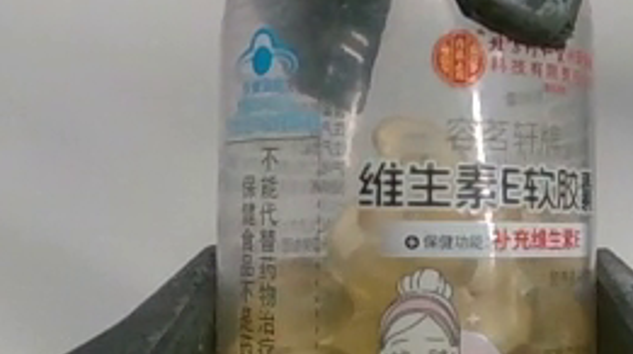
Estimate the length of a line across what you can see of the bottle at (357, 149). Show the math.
Actual span ≈ 4.9 cm
Opposite edges: (221, 149), (592, 149)
Apparent span = 592 − 221 = 371 px
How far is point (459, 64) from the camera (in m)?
0.115
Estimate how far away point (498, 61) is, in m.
0.116
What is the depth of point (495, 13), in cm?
11.0
